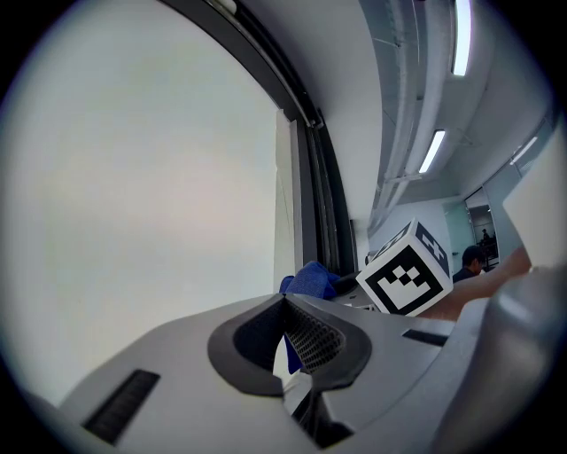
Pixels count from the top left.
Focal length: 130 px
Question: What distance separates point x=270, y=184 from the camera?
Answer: 258mm

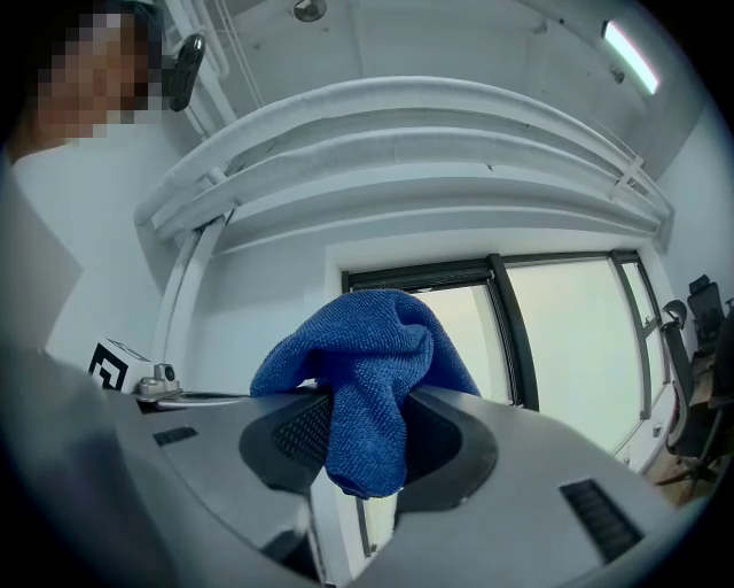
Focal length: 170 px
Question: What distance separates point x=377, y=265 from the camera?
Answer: 985mm

